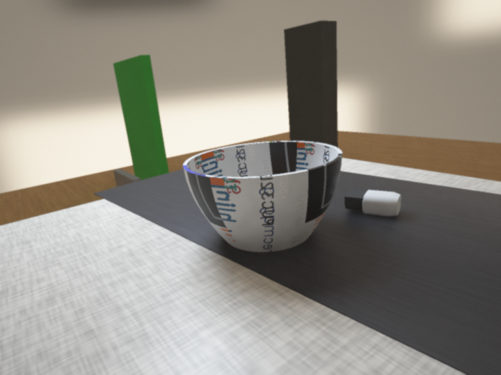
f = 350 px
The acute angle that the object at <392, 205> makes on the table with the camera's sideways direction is 31°.
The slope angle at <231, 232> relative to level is 62°.
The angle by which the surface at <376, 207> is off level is 89°.
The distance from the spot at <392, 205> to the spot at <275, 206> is 12.8 centimetres.
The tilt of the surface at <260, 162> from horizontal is 76°.
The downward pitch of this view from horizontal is 17°.
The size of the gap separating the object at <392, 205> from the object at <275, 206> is 2.9 centimetres.
